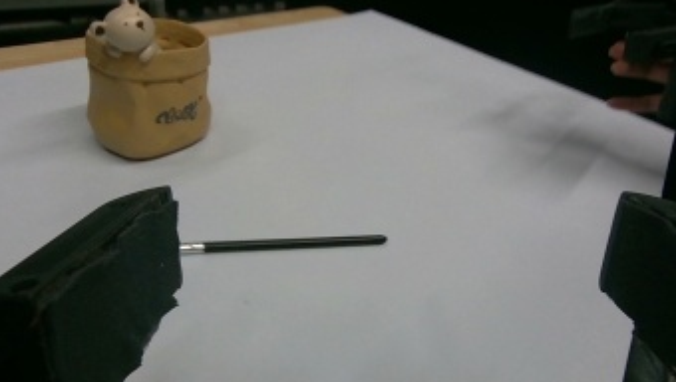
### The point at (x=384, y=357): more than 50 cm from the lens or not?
no

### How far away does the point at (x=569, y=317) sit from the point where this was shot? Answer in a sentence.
The point at (x=569, y=317) lies at roughly 26 cm from the camera.

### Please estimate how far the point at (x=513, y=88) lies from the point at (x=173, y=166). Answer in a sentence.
The point at (x=513, y=88) and the point at (x=173, y=166) sit about 45 cm from each other.

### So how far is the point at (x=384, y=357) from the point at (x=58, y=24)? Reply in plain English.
Straight-line distance, the point at (x=384, y=357) to the point at (x=58, y=24): 224 cm.

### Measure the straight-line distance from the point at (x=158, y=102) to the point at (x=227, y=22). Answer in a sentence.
Measured point to point, the point at (x=158, y=102) and the point at (x=227, y=22) are 39 cm apart.

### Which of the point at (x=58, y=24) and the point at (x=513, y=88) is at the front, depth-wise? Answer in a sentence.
Looking at the point at (x=58, y=24) and the point at (x=513, y=88), the camera sits closer to the point at (x=513, y=88).

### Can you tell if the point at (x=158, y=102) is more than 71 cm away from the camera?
no

